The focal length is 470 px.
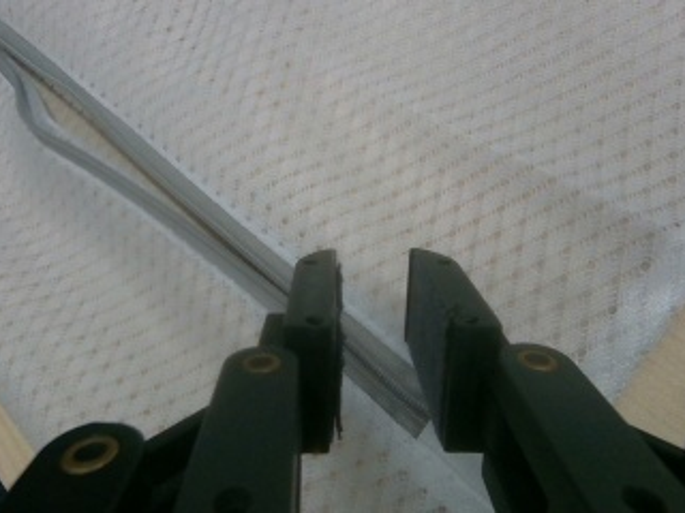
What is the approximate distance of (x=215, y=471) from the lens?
5.1 cm

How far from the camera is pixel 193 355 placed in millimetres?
153

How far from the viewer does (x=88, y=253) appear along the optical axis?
0.175 meters

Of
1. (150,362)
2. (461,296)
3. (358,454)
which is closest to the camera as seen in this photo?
(461,296)

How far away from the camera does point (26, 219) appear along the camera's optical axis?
0.184 meters

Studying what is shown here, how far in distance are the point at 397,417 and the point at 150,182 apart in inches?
4.90

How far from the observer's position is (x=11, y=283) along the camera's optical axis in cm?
17.4

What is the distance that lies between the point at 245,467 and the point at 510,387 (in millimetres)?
38

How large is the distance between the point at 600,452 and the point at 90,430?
0.063m

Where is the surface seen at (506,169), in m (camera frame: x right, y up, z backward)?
(0.053, 0.028, -0.153)

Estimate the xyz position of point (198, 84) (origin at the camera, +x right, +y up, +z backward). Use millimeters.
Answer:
(-57, 68, -182)

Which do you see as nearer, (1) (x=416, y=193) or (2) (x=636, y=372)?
(2) (x=636, y=372)

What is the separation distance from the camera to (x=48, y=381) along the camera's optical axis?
159 mm

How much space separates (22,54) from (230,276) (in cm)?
15.0

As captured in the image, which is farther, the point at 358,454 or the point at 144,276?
the point at 144,276

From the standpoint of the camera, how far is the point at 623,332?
13.3 centimetres

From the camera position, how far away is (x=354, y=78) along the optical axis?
0.171 m

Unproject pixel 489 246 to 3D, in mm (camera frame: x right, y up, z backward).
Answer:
(46, 3, -148)

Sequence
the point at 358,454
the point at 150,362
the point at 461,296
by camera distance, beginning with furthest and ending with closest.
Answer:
the point at 150,362 → the point at 358,454 → the point at 461,296

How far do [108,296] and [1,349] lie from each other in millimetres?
42

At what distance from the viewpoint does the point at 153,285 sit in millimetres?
165

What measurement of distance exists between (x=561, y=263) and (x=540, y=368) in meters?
0.084

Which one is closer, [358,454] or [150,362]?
[358,454]
